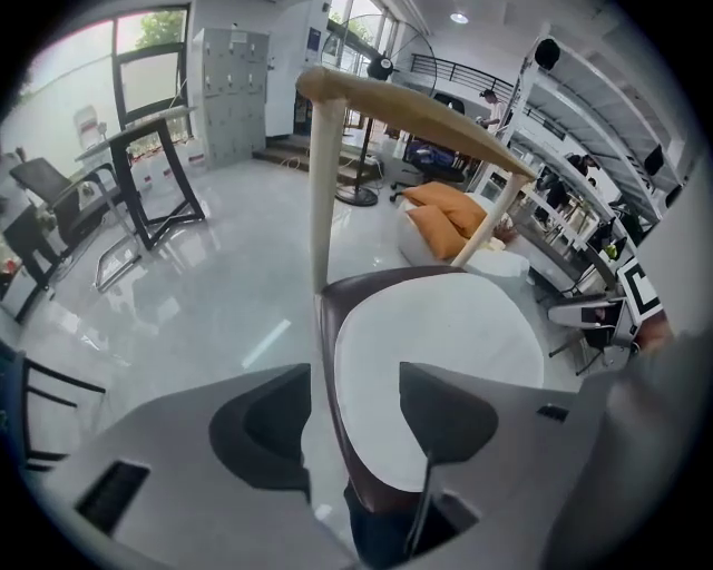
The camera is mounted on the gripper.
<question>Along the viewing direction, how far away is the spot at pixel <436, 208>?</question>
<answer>33.5 inches</answer>
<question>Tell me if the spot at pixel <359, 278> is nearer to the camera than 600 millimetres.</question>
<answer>Yes</answer>
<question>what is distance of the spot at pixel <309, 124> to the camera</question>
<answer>106.3 inches</answer>
